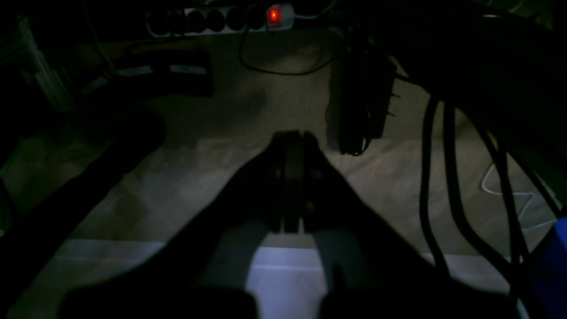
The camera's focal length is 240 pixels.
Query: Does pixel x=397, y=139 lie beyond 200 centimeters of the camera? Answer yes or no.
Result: no
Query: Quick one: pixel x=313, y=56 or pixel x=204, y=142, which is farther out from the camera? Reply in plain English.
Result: Pixel x=204, y=142 is deeper.
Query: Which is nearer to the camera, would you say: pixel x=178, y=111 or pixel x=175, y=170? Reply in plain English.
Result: It's pixel x=178, y=111.
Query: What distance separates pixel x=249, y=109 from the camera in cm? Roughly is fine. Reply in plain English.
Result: It's about 75 centimeters away.
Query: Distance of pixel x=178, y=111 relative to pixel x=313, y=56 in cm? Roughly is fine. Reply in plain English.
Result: Around 46 centimeters, point to point.
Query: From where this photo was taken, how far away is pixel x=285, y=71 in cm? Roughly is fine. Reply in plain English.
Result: 68 centimeters, roughly.
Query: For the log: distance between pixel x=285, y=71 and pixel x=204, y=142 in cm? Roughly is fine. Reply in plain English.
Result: That's roughly 38 centimeters.
